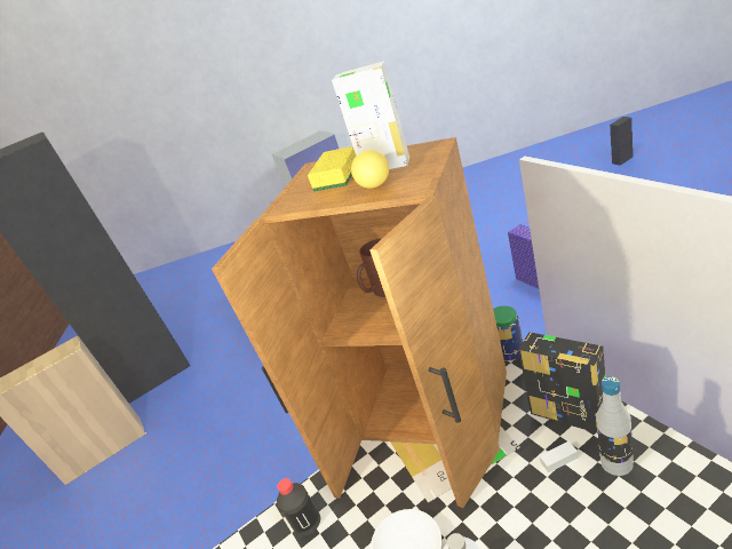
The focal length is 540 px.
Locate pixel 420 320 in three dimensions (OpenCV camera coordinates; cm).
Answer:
(8.9, 7.6, 89.1)

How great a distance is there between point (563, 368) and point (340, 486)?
55.5 cm

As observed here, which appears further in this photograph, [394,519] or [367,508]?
[367,508]

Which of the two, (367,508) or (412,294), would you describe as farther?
(367,508)

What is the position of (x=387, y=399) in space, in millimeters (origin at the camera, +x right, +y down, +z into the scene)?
(55, 326, 1411)

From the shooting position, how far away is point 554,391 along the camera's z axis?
1.167 meters

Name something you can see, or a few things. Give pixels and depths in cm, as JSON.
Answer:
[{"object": "bottle", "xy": [297, 507], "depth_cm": 112.5}, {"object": "jar", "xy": [508, 332], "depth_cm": 135.6}, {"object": "box", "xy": [563, 379], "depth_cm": 112.8}]

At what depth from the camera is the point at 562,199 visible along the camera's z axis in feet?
4.246

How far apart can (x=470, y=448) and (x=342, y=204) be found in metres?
0.557

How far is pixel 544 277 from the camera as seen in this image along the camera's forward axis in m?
1.506

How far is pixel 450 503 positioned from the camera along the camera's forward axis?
113.3cm

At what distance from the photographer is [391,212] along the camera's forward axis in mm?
1197

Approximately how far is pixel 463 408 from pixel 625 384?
65.4 centimetres

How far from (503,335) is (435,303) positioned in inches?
20.18

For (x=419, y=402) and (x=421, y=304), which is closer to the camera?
(x=421, y=304)

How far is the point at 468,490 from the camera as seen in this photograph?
1.116 m

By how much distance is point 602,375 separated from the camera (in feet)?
3.656

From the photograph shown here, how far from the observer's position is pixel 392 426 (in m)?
1.333
